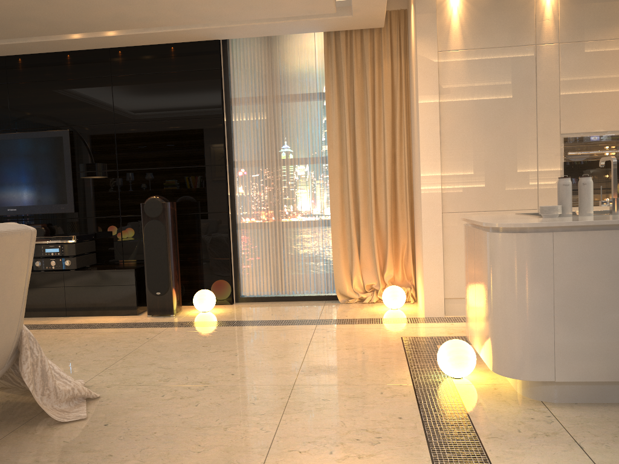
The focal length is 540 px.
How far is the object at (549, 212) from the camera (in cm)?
283.4
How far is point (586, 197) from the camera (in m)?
2.804
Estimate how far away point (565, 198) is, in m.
2.816
